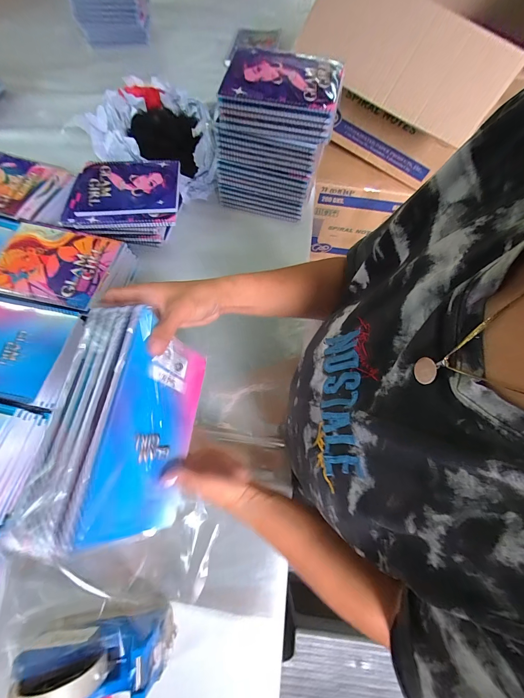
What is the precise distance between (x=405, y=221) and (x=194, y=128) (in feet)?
2.057

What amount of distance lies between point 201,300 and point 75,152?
78.9 cm

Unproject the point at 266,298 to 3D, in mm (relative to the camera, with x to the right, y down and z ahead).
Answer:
(5, -61, 344)

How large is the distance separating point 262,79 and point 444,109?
36.0 centimetres

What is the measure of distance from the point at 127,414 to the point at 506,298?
0.287 metres

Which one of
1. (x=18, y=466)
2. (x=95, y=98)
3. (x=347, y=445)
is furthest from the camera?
(x=95, y=98)

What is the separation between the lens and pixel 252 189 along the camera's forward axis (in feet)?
2.021

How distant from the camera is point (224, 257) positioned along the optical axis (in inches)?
25.02

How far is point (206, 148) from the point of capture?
0.652 meters

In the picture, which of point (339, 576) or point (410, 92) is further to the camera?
point (410, 92)

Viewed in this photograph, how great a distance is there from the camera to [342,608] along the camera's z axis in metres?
0.281

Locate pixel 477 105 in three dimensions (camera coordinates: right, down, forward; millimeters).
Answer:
(412, -467, 537)

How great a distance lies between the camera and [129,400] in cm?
25.4

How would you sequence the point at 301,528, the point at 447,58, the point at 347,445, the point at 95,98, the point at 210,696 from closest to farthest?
the point at 347,445 < the point at 301,528 < the point at 210,696 < the point at 447,58 < the point at 95,98

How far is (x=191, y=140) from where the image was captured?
0.648m

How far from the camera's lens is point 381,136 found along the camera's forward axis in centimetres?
70.4

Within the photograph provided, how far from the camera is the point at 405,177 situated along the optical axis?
752mm

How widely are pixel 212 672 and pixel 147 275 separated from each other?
0.653 metres

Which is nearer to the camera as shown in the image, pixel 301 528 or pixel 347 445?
pixel 347 445

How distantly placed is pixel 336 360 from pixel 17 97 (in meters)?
1.214

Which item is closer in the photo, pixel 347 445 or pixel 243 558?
pixel 347 445

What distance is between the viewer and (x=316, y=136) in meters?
0.491

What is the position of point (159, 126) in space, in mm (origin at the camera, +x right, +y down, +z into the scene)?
(-225, -490, 617)
